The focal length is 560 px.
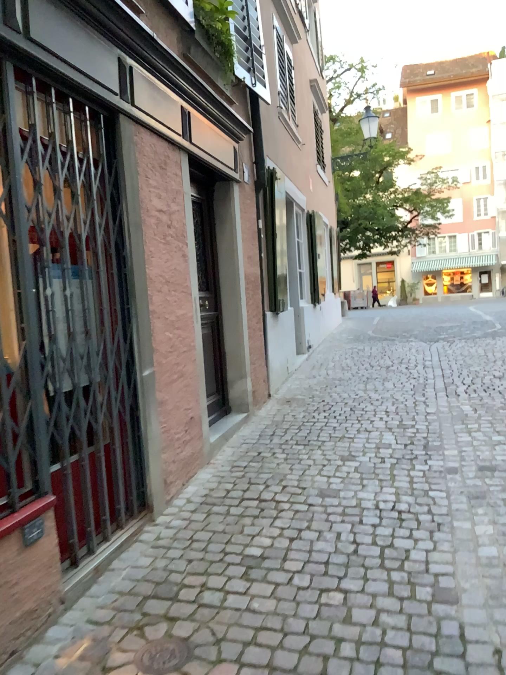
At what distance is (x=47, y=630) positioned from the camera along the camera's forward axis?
208cm

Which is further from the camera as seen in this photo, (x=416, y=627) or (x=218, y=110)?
(x=218, y=110)

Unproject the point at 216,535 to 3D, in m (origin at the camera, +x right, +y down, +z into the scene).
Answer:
(-0.18, 1.01, 2.78)

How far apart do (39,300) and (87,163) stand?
790mm

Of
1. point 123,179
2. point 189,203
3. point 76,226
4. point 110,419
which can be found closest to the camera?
point 76,226

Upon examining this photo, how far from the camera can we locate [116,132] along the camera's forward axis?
116 inches

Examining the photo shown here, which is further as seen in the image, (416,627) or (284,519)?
(284,519)

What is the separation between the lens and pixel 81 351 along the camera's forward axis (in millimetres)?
2586

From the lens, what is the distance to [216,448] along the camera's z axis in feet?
13.4

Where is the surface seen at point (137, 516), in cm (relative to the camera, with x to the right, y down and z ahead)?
(-59, 97, 291)

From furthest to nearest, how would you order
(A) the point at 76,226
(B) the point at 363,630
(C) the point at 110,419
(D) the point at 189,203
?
(D) the point at 189,203 → (C) the point at 110,419 → (A) the point at 76,226 → (B) the point at 363,630

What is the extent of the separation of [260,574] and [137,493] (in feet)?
3.10

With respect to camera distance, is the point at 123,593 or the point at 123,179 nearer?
the point at 123,593

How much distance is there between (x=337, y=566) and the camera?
2.42 m

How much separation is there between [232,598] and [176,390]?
1438mm

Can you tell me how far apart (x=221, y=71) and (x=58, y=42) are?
2.37 metres

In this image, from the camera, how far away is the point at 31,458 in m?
2.19

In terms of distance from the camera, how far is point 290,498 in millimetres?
3162

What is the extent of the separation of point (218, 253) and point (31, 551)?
3156 mm

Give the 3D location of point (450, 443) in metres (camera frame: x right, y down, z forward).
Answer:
(1.37, 0.78, 3.88)

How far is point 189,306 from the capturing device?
3.76 metres

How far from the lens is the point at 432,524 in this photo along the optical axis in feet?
9.00

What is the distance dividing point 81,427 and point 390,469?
76.1 inches
